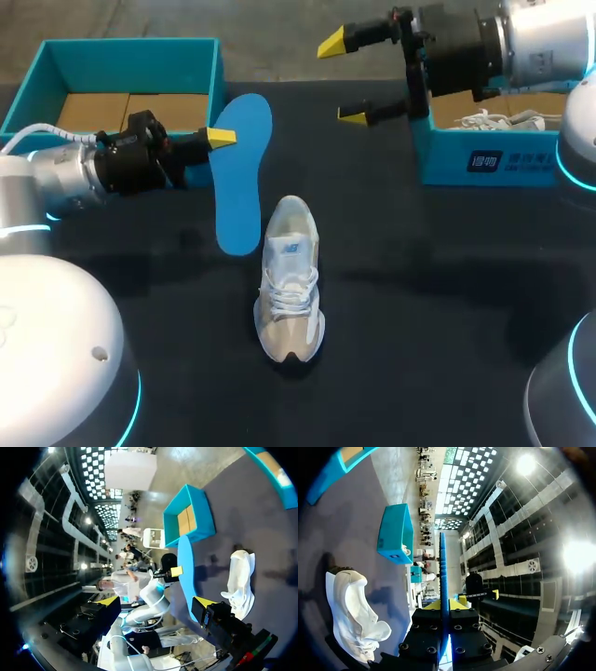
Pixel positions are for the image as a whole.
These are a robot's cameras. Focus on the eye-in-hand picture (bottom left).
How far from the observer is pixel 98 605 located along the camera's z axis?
0.257ft

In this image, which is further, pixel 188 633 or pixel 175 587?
pixel 188 633

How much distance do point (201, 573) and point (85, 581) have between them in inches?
287.06

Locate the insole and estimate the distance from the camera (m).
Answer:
[186,568], 0.241 m

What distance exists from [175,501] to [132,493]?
22.828ft

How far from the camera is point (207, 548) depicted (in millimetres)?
488

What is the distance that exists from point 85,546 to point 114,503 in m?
3.730

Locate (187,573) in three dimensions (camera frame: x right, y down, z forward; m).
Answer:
(0.098, 0.037, 0.238)

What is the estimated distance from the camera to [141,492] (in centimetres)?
601.2

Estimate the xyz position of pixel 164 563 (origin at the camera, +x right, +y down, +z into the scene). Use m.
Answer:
(0.059, 0.016, 0.378)

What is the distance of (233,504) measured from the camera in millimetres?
277

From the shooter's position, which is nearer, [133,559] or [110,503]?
[133,559]

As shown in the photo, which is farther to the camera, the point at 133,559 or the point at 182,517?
the point at 133,559

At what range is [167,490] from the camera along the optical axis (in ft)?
8.789

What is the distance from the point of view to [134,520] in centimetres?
686.1

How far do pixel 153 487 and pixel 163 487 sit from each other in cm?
158.5

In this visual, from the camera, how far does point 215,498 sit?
14.70 inches

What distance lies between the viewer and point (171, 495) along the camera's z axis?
2457 millimetres
